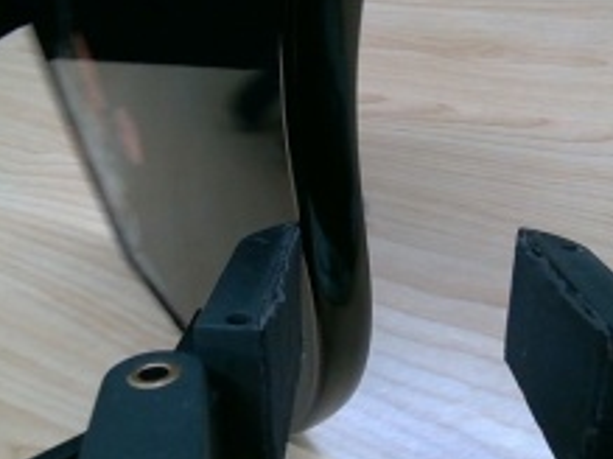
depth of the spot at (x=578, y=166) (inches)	9
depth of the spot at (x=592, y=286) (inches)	3
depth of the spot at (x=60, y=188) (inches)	12
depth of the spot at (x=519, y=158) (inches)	10
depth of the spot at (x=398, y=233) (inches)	9
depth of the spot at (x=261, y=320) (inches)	3
